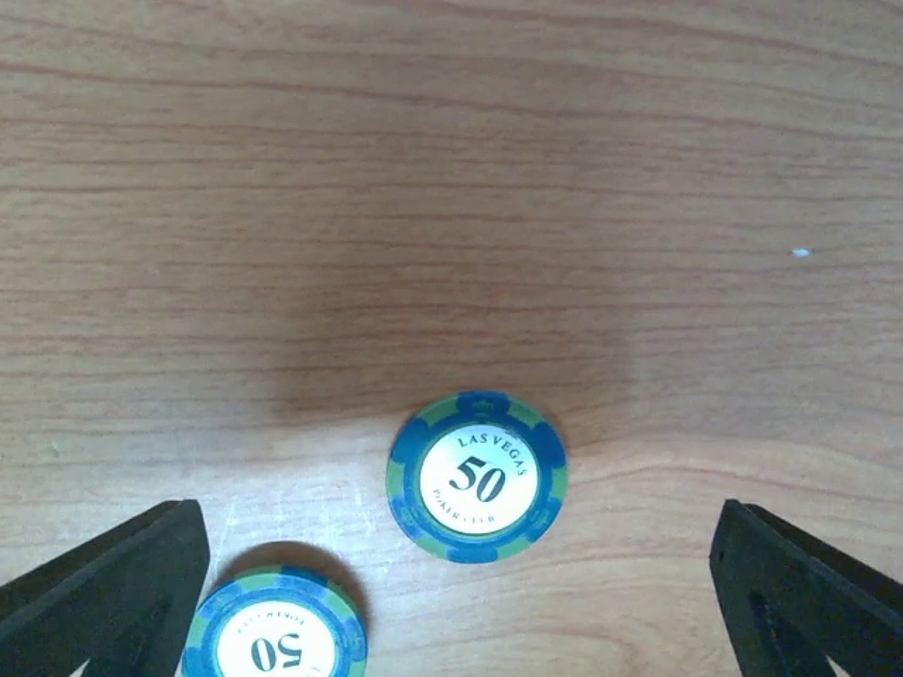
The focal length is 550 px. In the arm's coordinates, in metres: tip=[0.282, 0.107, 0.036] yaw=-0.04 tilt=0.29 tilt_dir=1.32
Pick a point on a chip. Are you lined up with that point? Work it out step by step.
Chip: at (477, 464)
Where the gripper would land: (452, 473)
Gap right in the picture ~ 0.006 m
Gap up in the picture ~ 0.002 m
Picture right, in the arm's axes = (cos(yaw), sin(yaw)) = (cos(-0.04), sin(-0.04)) = (0.999, -0.040)
Picture up, in the arm's axes = (-sin(yaw), cos(yaw)) = (0.040, 0.999)
Move = gap right * picture right + gap up * picture up = 0.006 * (0.999, -0.040) + 0.002 * (0.040, 0.999) = (0.006, 0.002) m
Target = tip + move = (0.282, 0.107) + (0.006, 0.002) = (0.288, 0.109) m
Length of the move = sqrt(0.006**2 + 0.002**2) = 0.006 m
Lined up (within 0.02 m)? 0.006 < 0.02, so yes
